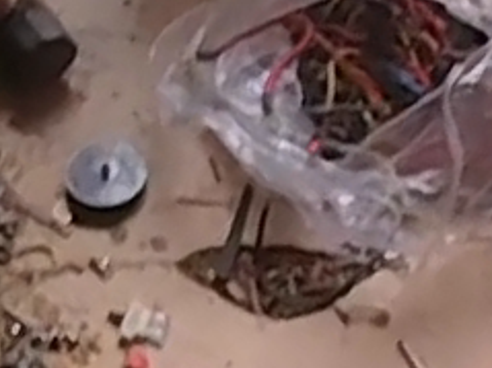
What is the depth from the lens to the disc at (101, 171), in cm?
82.5
